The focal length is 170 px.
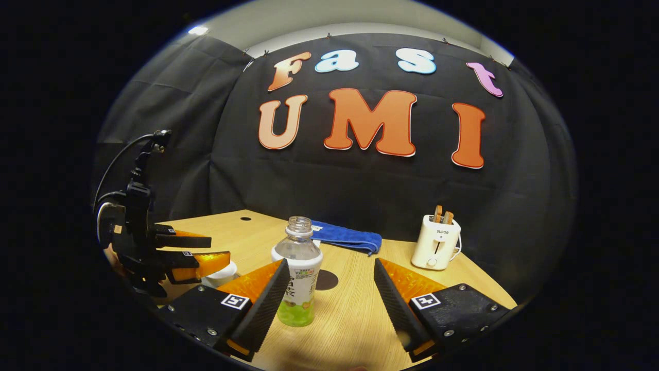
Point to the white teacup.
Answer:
(221, 275)

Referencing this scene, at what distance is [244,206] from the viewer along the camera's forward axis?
79.4cm

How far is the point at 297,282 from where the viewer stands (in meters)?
0.155

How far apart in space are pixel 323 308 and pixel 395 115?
2.206ft

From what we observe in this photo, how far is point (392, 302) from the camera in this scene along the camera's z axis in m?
0.077

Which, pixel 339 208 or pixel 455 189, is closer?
pixel 455 189

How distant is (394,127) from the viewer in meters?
0.517

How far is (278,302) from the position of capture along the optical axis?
0.094 meters

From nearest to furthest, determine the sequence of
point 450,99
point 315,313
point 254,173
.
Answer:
point 315,313 < point 450,99 < point 254,173

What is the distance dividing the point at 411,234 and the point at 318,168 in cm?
47.4

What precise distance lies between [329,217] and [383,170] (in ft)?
0.989

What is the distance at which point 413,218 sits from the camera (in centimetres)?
55.2

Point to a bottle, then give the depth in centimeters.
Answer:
[298,283], 15.6 centimeters

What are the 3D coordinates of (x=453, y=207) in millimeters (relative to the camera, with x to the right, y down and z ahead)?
(445, 73, 475)

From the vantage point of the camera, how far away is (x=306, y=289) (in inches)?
6.40

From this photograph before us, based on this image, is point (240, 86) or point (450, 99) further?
point (240, 86)

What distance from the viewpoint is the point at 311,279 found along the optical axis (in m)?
0.164

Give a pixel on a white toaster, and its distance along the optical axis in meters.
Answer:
[436, 248], 0.348 meters

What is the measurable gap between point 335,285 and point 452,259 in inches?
16.62

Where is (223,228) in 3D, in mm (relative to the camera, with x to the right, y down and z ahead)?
(-418, 167, 523)
